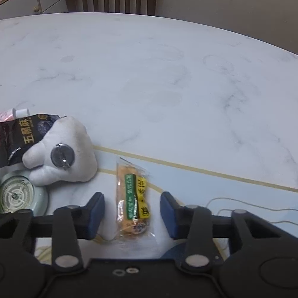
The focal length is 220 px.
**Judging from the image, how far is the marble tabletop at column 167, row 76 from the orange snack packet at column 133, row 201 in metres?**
about 0.166 meters

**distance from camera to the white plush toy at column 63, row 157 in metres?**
about 0.153 meters

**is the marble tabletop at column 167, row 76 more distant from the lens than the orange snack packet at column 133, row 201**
yes

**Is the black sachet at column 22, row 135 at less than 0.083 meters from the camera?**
no

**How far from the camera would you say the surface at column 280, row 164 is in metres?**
about 0.193 meters

